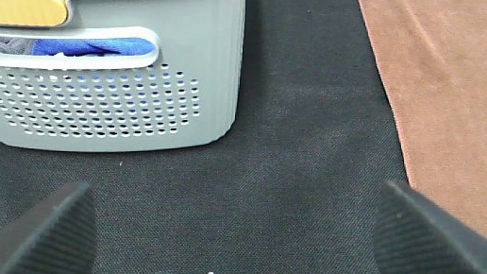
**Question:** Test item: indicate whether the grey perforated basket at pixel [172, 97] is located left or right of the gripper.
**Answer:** Left

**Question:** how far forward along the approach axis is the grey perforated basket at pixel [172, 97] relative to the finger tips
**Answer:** Approximately 24 cm

